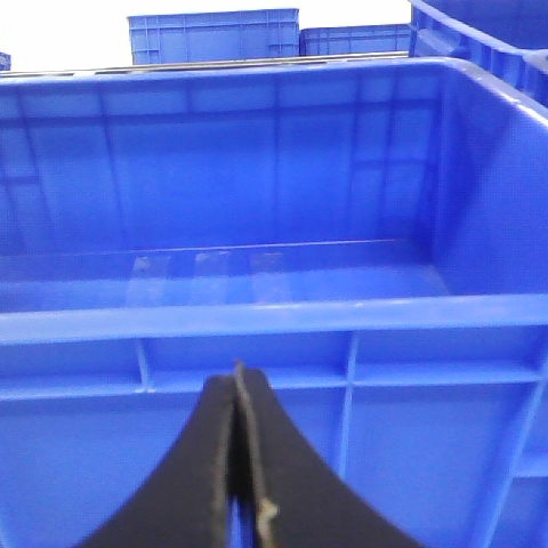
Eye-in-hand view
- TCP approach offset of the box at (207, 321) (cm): 5.1
